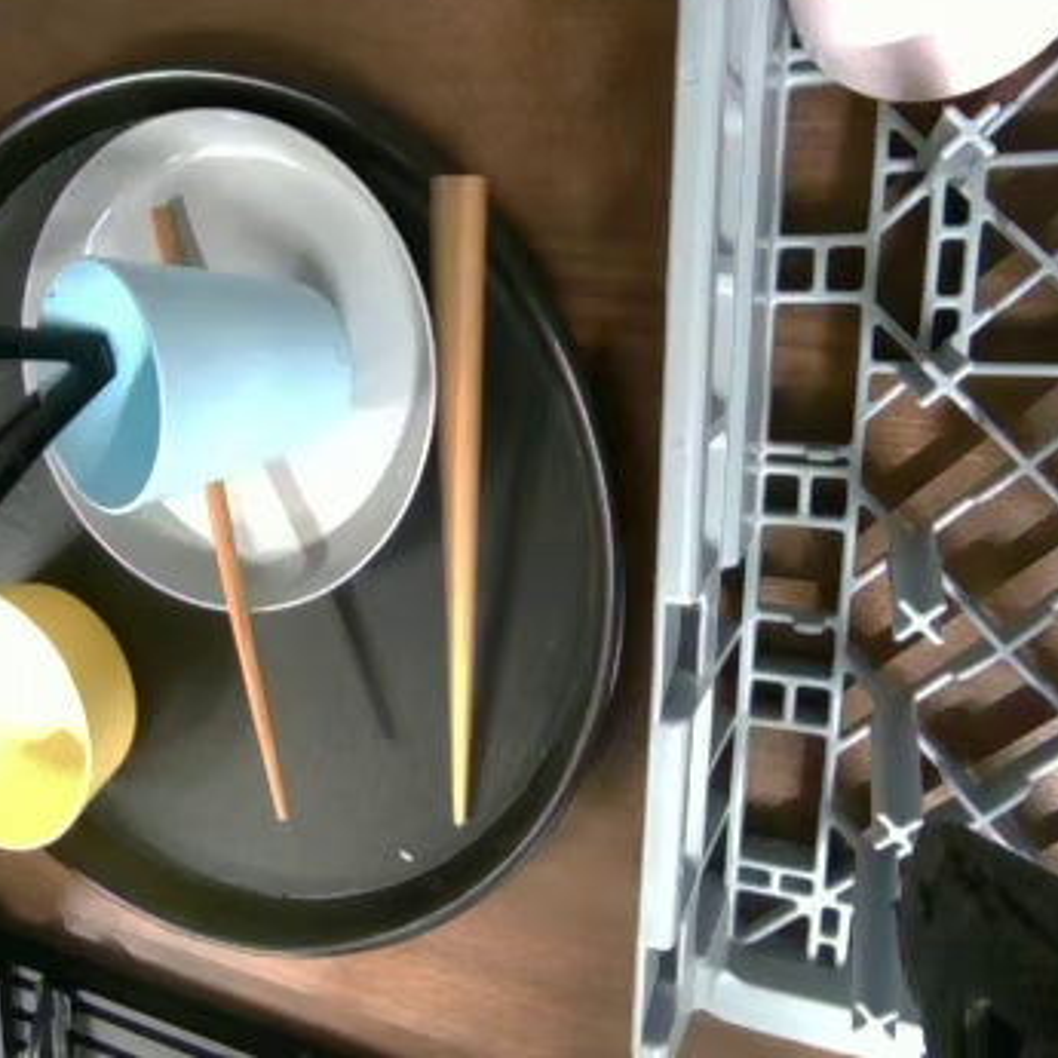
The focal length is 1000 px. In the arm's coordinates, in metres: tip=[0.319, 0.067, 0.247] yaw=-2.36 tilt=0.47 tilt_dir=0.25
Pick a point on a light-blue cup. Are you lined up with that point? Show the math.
Light-blue cup: at (228, 394)
Spot straight below the gripper: (687, 534)
Error right in the image ≈ -0.148 m
Error up in the image ≈ 0.024 m
Image right, in the arm's axes = (cos(yaw), sin(yaw)) = (cos(-2.36), sin(-2.36)) = (-0.710, -0.704)
Image up, in the arm's axes = (-sin(yaw), cos(yaw)) = (0.704, -0.710)
Move = error right × image right + error up × image up = -0.148 × (-0.710, -0.704) + 0.024 × (0.704, -0.710) = (0.122, 0.087) m
Goal = tip + move = (0.319, 0.067) + (0.122, 0.087) = (0.441, 0.154) m
Distance to move = √(0.122² + 0.087²) = 0.150 m
Lined up (within 0.02 m)? 0.150 ≥ 0.02, so no
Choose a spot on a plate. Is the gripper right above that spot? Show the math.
Plate: at (289, 225)
Spot straight below the gripper: (687, 534)
Error right in the image ≈ -0.164 m
Error up in the image ≈ 0.081 m
Image right, in the arm's axes = (cos(yaw), sin(yaw)) = (cos(-2.36), sin(-2.36)) = (-0.710, -0.704)
Image up, in the arm's axes = (-sin(yaw), cos(yaw)) = (0.704, -0.710)
Move = error right × image right + error up × image up = -0.164 × (-0.710, -0.704) + 0.081 × (0.704, -0.710) = (0.173, 0.058) m
Goal = tip + move = (0.319, 0.067) + (0.173, 0.058) = (0.492, 0.125) m
Distance to move = √(0.173² + 0.058²) = 0.182 m
Lined up (within 0.02 m)? 0.182 ≥ 0.02, so no
